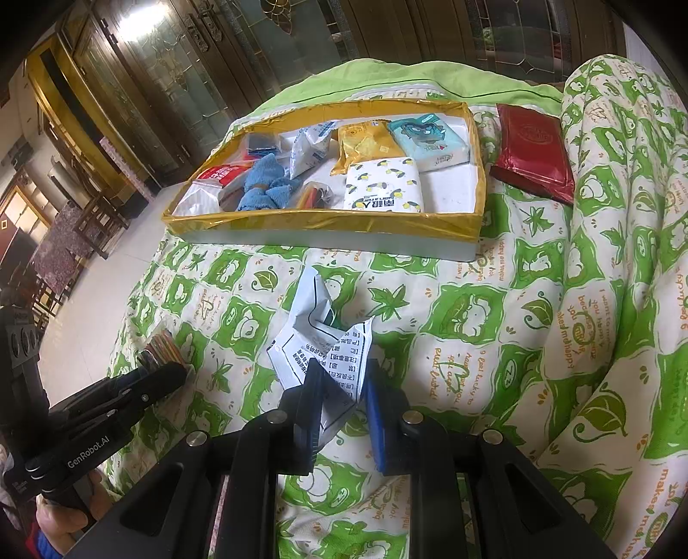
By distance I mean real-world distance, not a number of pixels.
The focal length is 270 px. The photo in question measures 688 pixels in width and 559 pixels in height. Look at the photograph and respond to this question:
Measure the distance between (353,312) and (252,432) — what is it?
4.08 inches

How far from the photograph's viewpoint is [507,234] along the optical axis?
0.488ft

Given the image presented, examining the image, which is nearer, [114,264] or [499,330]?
[499,330]

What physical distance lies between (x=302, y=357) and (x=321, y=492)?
0.254 feet

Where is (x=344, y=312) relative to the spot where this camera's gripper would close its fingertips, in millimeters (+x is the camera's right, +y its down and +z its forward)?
(2, -27, 33)

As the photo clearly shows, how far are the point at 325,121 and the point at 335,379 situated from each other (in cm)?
29.8

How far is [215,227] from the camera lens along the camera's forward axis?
202 mm

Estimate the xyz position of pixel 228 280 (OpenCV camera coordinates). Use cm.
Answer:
(-9.1, -1.4, 20.4)

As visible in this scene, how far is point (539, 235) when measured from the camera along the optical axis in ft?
0.463

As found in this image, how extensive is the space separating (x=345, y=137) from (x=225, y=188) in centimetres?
12.3

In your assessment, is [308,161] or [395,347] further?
[308,161]

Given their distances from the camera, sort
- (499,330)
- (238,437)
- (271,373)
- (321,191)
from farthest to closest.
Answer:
(321,191)
(271,373)
(499,330)
(238,437)

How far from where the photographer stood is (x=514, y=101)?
0.203m

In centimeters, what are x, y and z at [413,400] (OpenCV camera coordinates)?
(3.7, 5.3, 12.3)

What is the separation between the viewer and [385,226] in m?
0.146

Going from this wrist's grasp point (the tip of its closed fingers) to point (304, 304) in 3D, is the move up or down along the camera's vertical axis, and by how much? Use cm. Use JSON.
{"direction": "up", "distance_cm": 3.3}

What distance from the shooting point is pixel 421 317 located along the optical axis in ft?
0.478

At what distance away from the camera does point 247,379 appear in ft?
0.515

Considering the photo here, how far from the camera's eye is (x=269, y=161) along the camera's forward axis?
227 millimetres

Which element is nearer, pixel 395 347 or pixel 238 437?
pixel 238 437

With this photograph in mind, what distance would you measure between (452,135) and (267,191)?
0.570 ft

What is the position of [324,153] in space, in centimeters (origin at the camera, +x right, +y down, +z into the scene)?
(-1.6, -14.6, 24.1)

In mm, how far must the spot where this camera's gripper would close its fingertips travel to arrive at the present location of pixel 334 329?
21

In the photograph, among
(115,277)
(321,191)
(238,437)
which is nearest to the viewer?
(238,437)

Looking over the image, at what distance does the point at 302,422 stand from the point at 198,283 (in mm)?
189

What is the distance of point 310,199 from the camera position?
201 mm

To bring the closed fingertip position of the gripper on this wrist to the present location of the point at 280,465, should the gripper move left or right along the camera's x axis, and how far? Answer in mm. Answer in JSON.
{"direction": "left", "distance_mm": 18}
